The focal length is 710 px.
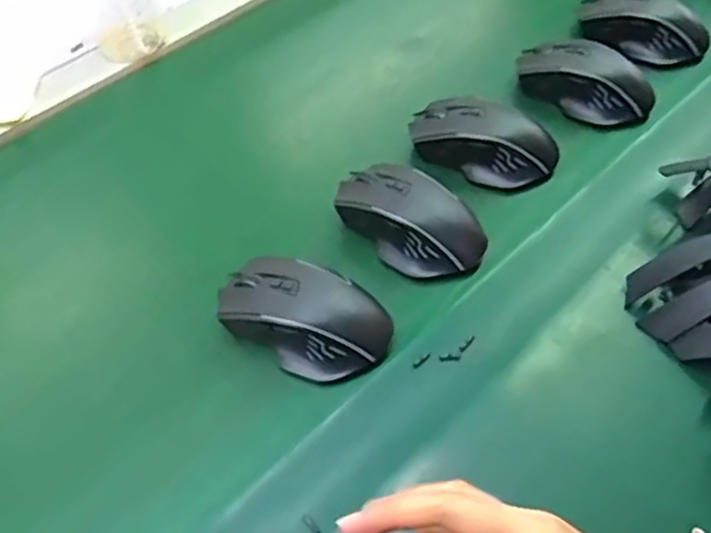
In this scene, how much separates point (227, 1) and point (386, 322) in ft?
1.418

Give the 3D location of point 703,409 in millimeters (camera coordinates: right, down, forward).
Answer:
(208, 86, 425)

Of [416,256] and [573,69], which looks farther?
[573,69]

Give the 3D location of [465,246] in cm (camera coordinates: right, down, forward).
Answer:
(7.7, -1.4, 49.7)

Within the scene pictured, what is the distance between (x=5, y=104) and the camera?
2.078 feet

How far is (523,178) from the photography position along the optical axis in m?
0.551

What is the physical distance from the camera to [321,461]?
1.352 feet

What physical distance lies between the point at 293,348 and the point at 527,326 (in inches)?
6.22

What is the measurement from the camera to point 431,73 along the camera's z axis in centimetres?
66.8

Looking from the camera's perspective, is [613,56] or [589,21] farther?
[589,21]

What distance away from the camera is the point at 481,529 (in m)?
0.305

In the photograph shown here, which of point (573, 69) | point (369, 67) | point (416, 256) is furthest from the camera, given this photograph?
point (369, 67)

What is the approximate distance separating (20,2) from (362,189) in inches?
19.27

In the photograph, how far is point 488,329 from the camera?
46.8 cm

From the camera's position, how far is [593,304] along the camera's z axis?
47.9 centimetres

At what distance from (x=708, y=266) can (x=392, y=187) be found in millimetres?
212

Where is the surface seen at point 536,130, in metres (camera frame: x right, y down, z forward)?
(0.140, -0.105, 0.547)

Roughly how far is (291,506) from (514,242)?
0.841 feet

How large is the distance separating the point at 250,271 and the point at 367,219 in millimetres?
92

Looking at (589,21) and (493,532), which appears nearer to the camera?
(493,532)

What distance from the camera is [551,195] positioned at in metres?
0.551

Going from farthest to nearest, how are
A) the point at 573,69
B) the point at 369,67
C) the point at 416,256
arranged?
the point at 369,67 → the point at 573,69 → the point at 416,256

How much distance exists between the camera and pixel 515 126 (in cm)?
54.1
